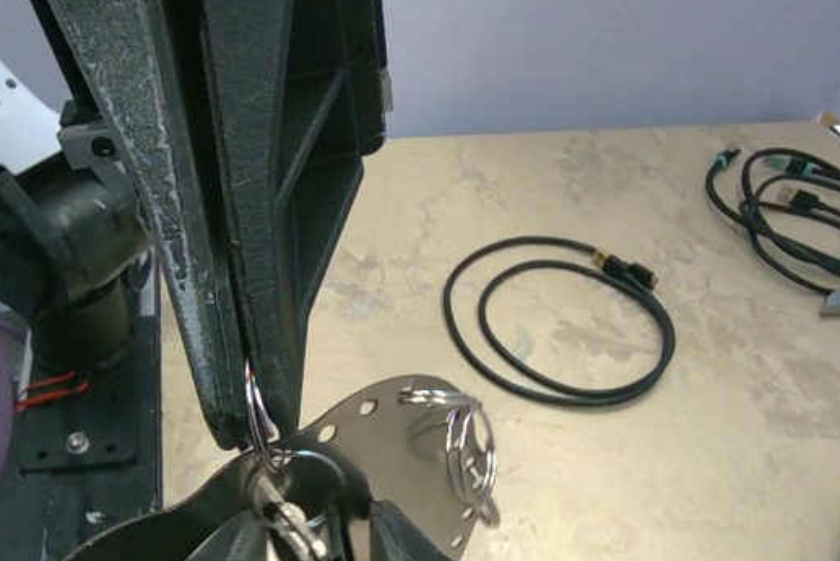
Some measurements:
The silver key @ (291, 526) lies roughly 2.3cm from the fingertips.
